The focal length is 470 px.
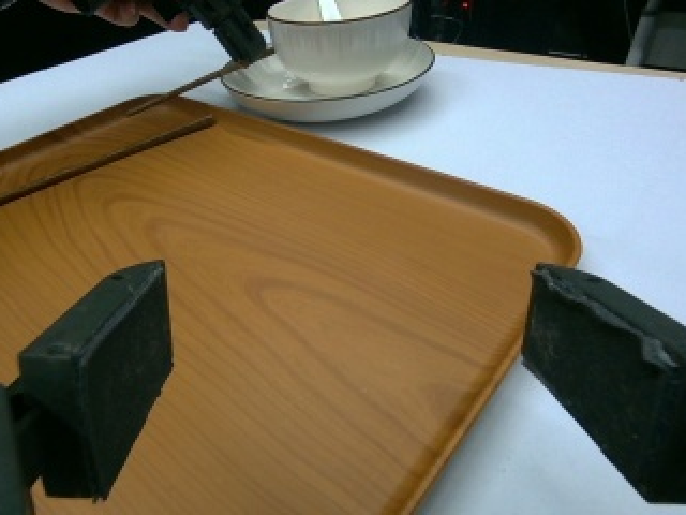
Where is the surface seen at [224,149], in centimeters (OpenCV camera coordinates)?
(-8.8, -8.0, 33.9)

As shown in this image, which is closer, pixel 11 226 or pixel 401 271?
pixel 401 271

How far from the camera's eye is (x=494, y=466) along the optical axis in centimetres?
15.5

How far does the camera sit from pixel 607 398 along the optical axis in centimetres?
7.8

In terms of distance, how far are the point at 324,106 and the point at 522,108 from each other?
0.513ft

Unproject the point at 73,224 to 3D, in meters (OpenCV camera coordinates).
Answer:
(-0.165, -0.020, 0.273)

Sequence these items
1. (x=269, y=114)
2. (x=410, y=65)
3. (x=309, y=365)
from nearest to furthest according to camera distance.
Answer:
(x=309, y=365) → (x=269, y=114) → (x=410, y=65)

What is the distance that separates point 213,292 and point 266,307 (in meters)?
0.030

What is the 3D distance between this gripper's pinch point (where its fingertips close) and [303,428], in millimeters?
75

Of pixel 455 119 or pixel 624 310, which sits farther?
pixel 455 119

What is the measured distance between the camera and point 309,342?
0.635 feet

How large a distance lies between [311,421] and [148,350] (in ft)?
0.319

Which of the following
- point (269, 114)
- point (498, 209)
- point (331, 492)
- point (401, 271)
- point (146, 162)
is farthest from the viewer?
point (269, 114)

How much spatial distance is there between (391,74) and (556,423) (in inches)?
12.11

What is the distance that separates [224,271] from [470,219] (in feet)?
0.436

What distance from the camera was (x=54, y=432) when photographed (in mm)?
62

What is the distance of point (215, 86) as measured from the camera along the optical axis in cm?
46.1

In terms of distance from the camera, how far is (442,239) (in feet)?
0.799

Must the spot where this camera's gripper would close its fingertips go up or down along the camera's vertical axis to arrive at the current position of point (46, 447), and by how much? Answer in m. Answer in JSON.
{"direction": "down", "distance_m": 0.020}

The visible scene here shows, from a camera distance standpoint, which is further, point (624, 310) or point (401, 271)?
point (401, 271)

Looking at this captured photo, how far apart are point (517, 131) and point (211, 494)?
0.304 m

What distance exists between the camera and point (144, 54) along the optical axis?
0.578 metres

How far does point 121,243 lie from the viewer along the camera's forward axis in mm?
255

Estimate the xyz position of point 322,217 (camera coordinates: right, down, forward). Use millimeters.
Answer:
(-12, -22, 263)

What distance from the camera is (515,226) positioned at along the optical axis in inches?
9.76

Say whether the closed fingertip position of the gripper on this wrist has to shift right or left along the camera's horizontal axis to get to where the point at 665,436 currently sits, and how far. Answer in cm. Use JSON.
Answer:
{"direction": "right", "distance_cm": 4.5}

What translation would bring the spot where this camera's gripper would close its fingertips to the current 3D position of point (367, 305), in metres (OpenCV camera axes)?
(0.011, 0.015, 0.097)
